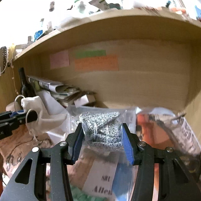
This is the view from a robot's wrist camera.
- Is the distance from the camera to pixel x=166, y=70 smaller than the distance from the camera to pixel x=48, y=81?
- yes
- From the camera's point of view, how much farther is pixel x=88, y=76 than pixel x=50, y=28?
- 22.7 centimetres
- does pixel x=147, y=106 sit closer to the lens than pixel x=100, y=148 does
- no
